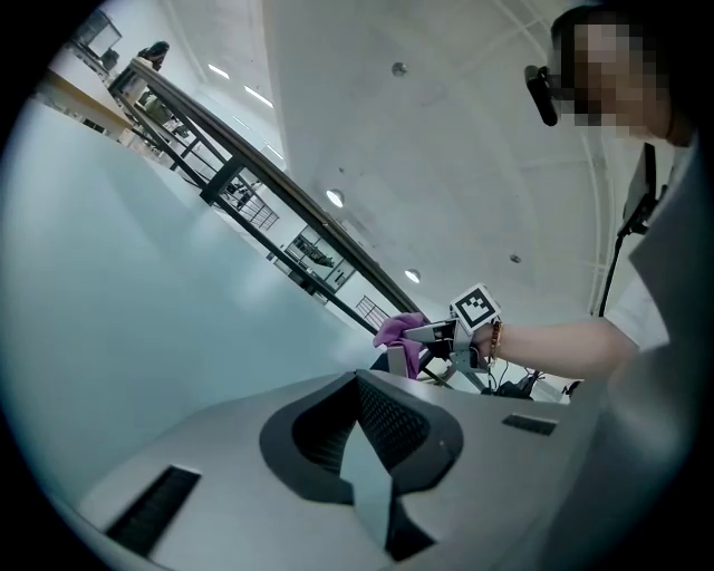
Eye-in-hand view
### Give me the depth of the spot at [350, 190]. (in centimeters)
Somewhere near 454 cm.

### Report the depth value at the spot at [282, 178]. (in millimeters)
544 mm, roughly.

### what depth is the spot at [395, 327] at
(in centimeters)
35 cm from the camera.

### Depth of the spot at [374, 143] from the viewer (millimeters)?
Maybe 2831 mm.

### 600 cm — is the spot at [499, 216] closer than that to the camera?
Yes

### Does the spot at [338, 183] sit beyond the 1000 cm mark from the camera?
No

